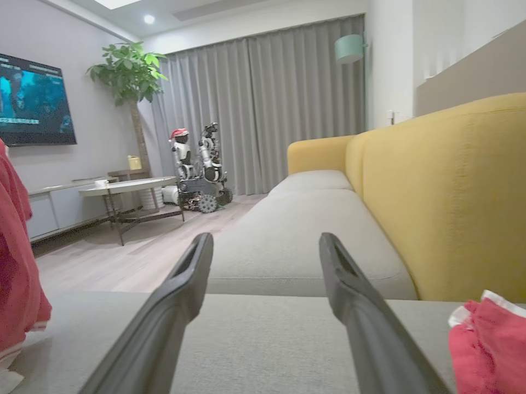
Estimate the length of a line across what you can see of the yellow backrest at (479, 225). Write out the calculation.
Physical size ≈ 34.6 cm
Edge pixels: (479, 100), (479, 294)
Size in the image = 294 − 100 = 194 px
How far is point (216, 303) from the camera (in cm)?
46.1
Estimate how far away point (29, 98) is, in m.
2.199
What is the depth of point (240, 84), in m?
3.532
